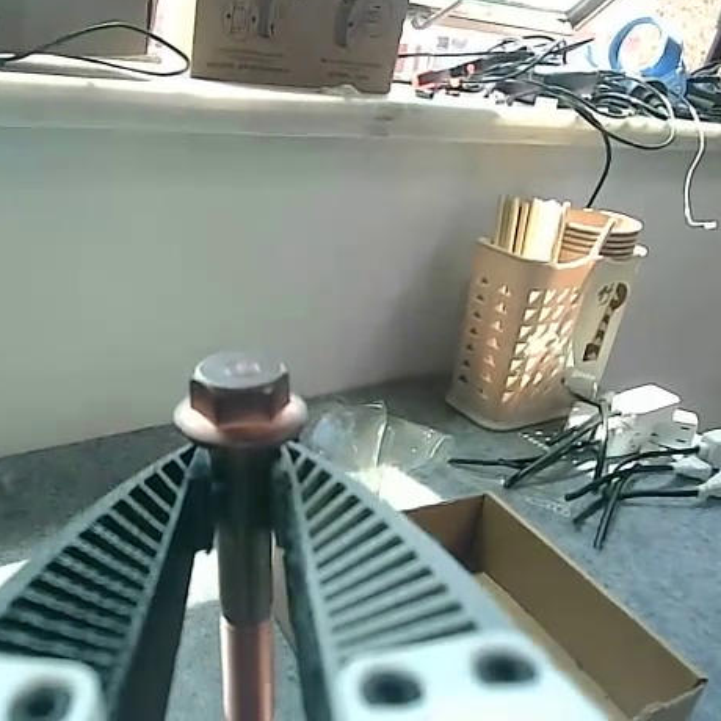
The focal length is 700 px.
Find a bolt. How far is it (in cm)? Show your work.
Location: (240, 416)
Edge pixels: (190, 391), (289, 391)
Apparent size = 289 - 190 = 99 px
Real size ≈ 1.5 cm
Distance from the camera = focal length · real size / apparent size = 700 · 1.5 / 99 = 10.6 cm
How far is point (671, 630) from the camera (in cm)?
42.3
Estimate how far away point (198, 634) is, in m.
0.386
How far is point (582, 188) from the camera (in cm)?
73.3
